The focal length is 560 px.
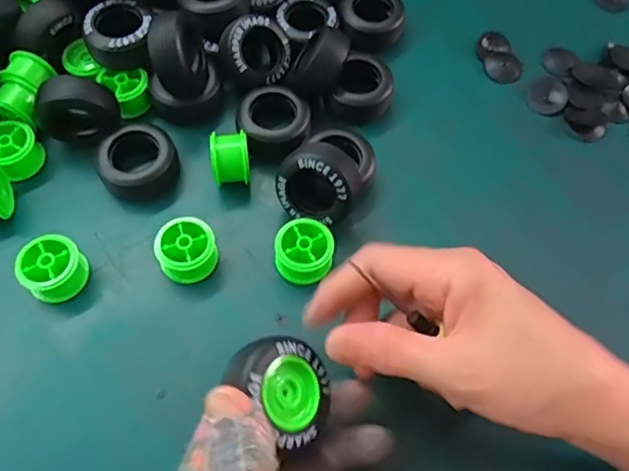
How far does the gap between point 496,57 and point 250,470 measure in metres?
0.349

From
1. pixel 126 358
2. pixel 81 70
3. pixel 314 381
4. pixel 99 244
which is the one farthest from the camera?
pixel 81 70

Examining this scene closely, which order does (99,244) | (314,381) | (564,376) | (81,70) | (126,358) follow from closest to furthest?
(564,376)
(314,381)
(126,358)
(99,244)
(81,70)

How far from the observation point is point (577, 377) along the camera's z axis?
0.223 metres

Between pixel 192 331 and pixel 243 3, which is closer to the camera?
pixel 192 331

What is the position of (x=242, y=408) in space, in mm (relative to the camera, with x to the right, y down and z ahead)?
(-28, 68, 217)

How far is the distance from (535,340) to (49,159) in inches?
12.52

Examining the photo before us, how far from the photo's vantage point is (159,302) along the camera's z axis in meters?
0.327

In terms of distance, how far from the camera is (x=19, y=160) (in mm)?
356

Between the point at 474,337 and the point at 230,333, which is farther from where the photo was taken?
the point at 230,333

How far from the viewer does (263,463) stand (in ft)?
0.691

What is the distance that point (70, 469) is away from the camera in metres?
0.276

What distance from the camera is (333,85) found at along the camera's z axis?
37.7 cm

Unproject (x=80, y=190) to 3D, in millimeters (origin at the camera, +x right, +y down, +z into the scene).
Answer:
(-153, -29, 363)

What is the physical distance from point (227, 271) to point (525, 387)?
18.4 centimetres

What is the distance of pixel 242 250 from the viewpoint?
1.132 ft

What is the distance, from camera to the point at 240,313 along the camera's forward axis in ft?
1.073

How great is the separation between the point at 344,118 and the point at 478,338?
208 millimetres

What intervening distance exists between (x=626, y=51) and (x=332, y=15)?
227 mm

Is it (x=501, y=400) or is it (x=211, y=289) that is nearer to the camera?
(x=501, y=400)

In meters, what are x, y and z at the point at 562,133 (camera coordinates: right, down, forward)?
(0.177, -0.073, 0.396)

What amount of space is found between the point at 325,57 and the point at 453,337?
214 millimetres

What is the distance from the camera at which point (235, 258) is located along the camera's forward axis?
343 mm
